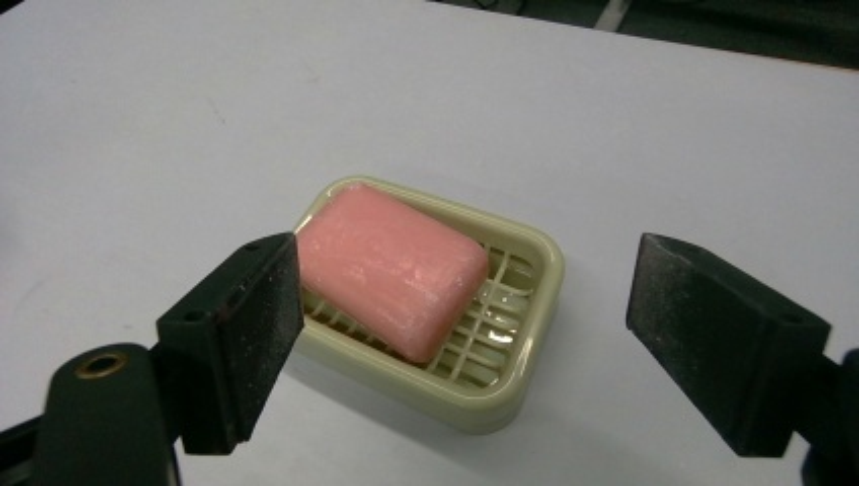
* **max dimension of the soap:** 3.1 in
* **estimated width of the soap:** 2.1 in
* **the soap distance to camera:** 6.9 in
